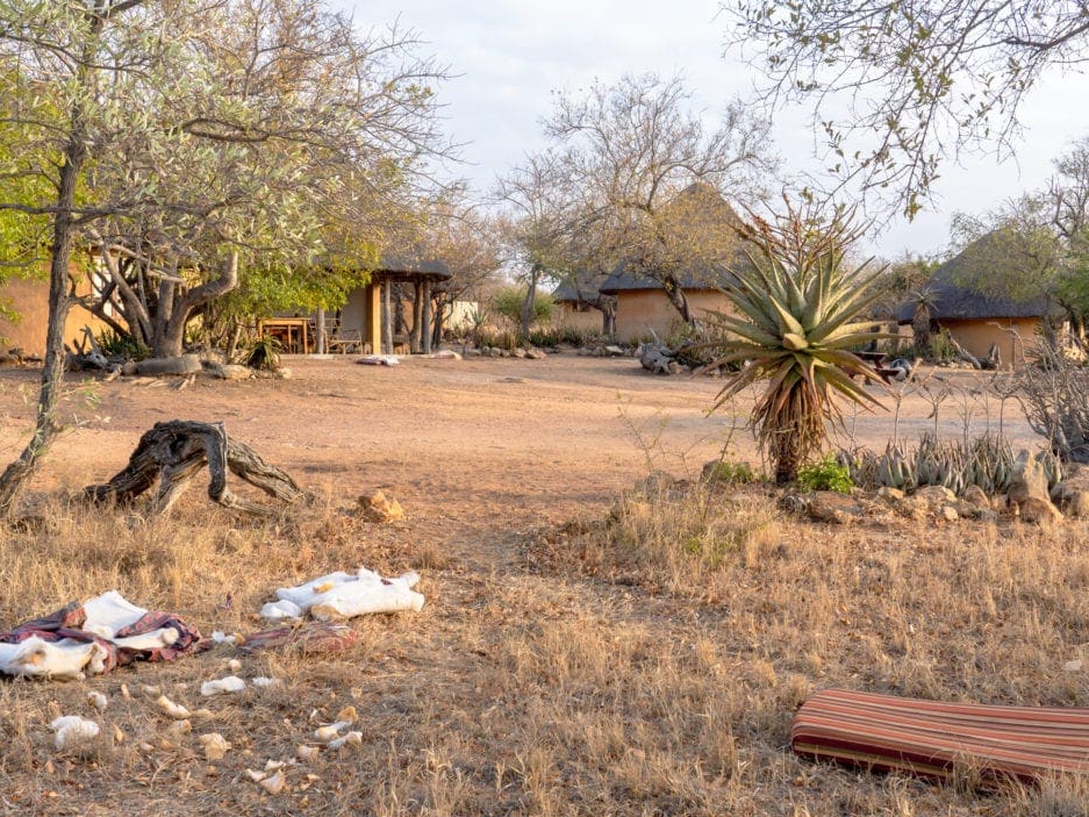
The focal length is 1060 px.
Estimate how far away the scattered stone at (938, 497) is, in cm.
815.6
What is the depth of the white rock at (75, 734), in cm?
391.2
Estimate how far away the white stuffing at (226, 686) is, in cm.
451.2
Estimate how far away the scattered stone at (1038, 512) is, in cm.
796.1
